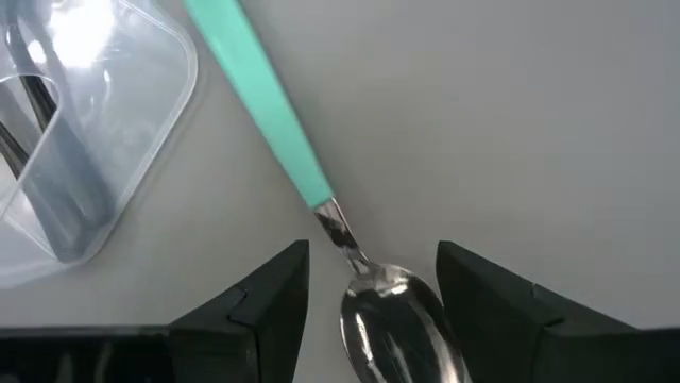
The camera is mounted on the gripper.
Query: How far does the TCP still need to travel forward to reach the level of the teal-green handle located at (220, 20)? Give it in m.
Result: 0.044
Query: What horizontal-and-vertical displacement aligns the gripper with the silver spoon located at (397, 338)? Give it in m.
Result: right: 0.007; down: 0.025
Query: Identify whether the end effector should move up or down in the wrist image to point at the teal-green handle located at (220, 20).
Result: up
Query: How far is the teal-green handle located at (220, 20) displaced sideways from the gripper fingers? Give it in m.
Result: left: 0.056
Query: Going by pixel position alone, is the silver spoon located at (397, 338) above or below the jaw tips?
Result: below
